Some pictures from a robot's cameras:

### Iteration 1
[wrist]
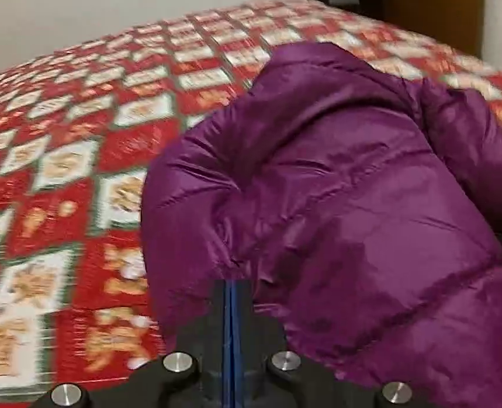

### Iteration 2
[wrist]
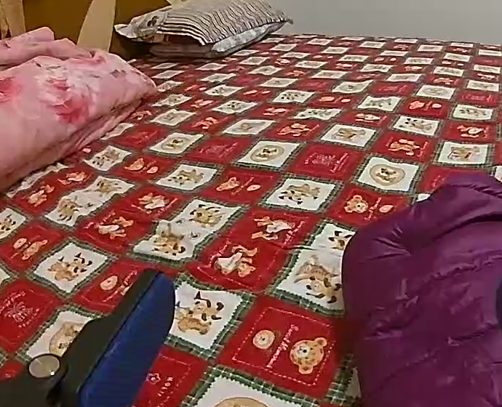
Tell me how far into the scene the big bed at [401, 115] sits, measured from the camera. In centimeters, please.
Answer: Approximately 77.9 cm
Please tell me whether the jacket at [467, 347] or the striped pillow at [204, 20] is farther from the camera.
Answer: The striped pillow
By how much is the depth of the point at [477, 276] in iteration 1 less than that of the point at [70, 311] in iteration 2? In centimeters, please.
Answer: 31.0 cm
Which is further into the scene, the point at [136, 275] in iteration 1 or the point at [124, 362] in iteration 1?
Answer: The point at [136, 275] in iteration 1
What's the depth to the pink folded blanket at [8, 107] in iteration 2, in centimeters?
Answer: Approximately 67.9 cm
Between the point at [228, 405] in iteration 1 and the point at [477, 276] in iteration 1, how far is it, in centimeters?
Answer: Approximately 10.1 cm
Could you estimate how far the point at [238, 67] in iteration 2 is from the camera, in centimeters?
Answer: Approximately 120.8 cm
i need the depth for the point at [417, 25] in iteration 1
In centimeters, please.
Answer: Approximately 215.1 cm
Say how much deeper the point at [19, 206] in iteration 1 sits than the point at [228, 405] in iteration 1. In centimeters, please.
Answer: Approximately 25.8 cm
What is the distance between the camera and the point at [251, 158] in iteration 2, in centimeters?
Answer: Approximately 69.1 cm
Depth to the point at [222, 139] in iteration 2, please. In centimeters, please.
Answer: Approximately 76.7 cm
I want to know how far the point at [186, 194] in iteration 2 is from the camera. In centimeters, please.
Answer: Approximately 61.8 cm
